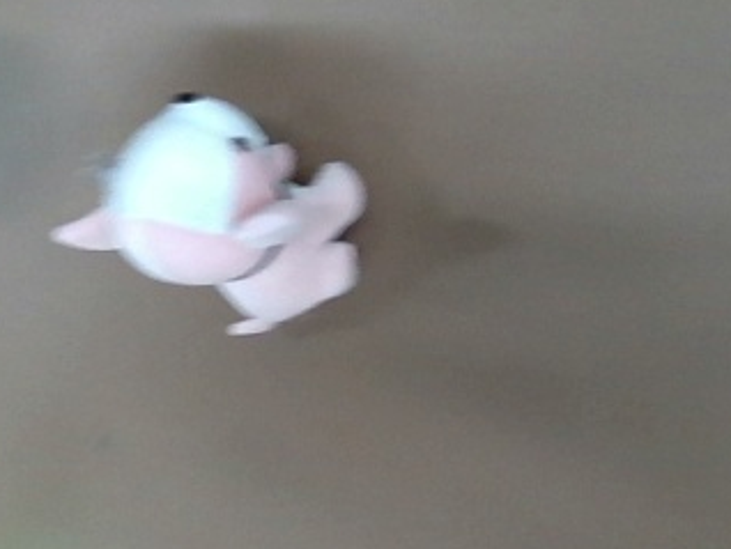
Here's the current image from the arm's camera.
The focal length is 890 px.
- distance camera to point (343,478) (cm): 67.1
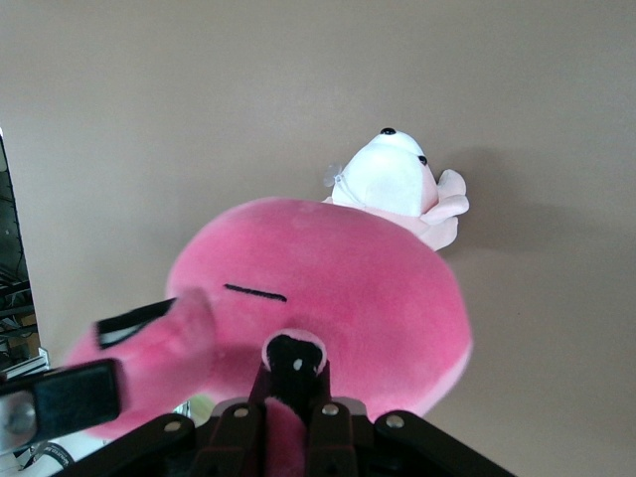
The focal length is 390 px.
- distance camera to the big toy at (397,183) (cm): 35.2
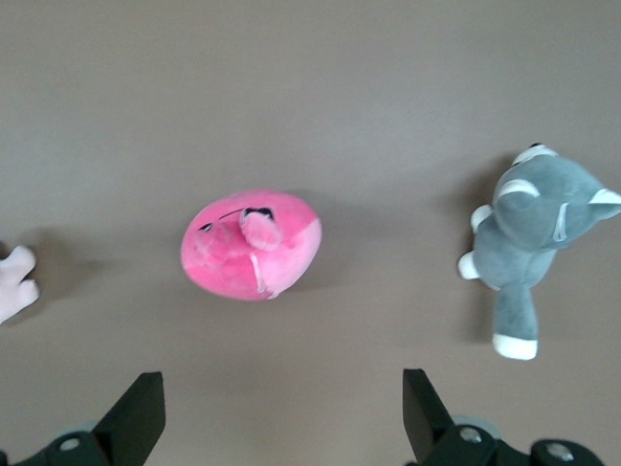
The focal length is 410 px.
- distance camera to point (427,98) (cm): 58.9
